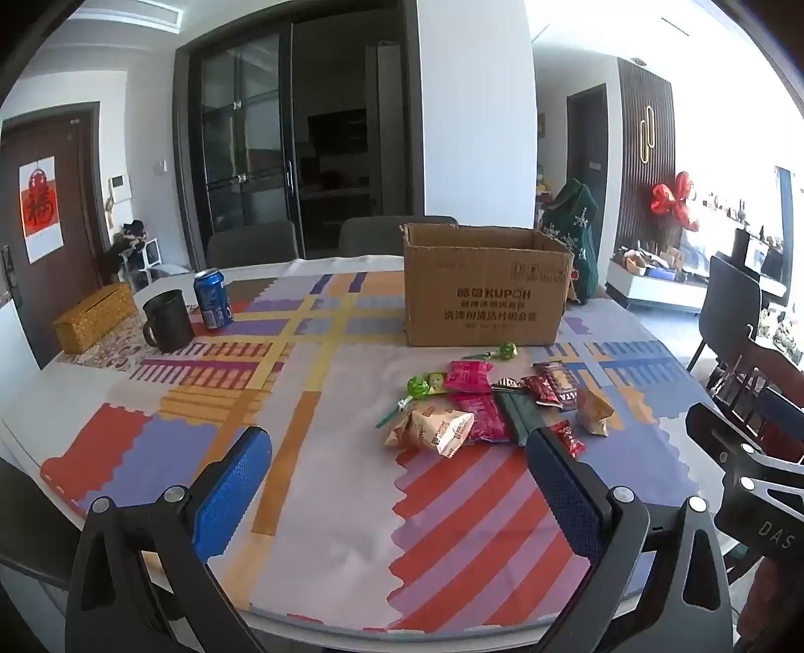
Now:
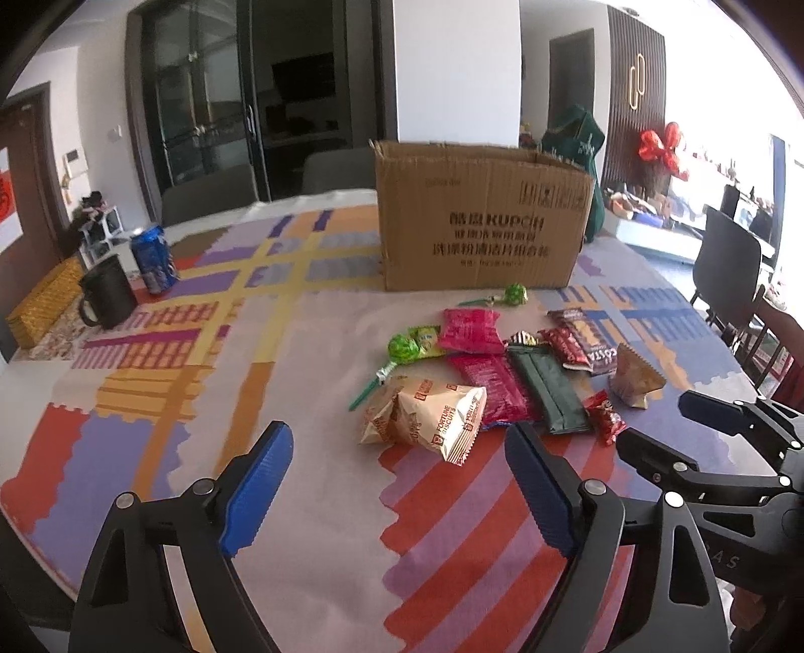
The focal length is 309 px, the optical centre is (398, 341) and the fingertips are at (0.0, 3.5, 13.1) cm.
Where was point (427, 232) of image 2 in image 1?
[440, 302]
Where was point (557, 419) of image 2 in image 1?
[524, 438]
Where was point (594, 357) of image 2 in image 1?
[565, 397]
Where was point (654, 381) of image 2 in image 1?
[605, 412]
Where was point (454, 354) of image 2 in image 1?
[454, 392]
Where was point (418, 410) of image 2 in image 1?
[424, 423]
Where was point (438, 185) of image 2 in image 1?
[449, 266]
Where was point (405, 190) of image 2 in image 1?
[424, 270]
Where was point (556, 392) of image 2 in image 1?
[527, 420]
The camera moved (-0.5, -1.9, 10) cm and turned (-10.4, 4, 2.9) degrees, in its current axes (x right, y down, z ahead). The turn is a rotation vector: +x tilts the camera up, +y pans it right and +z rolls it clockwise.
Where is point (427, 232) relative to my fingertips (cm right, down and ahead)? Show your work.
Same point in image 1: (440, 302)
Lens distortion: small
Corrected for the turn = (440, 302) rotated by (10.4, -4, -2.9) degrees = (416, 242)
Parallax in x = 416 − 427 = -11 px
Pixels from centre = 416 − 398 = 18 px
Depth = (focal length × move right − pixels from centre × move ahead) / parallax = (309 × (-0.5) − 18 × 10) / (-11) = (-154.5 − 180) / (-11) = -334.5 / (-11) = 30.4 cm
Right of the camera ≈ 3.0 cm
Down from the camera ≈ -11.2 cm
From the fingertips = (right, down, depth) − fingertips = (3.0, -11.2, 30.4) − (0.0, 3.5, 13.1) = (3.0, -14.7, 17.3) cm
Is that point where the fingertips would close? no
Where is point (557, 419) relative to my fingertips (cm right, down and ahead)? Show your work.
Same point in image 1: (524, 438)
Lens distortion: large, but it mostly cancels out here
Corrected for the turn = (524, 438) rotated by (10.4, -4, -2.9) degrees = (498, 372)
Parallax in x = 498 − 557 = -59 px
Pixels from centre = 498 − 398 = 100 px
Depth = (focal length × move right − pixels from centre × move ahead) / parallax = (309 × (-0.5) − 100 × 10) / (-59) = (-154.5 − 1000) / (-59) = -1154.5 / (-59) = 19.6 cm
Right of the camera ≈ 11.4 cm
Down from the camera ≈ 5.5 cm
From the fingertips = (right, down, depth) − fingertips = (11.4, 5.5, 19.6) − (0.0, 3.5, 13.1) = (11.4, 2.0, 6.5) cm
Is that point where the fingertips would close? no
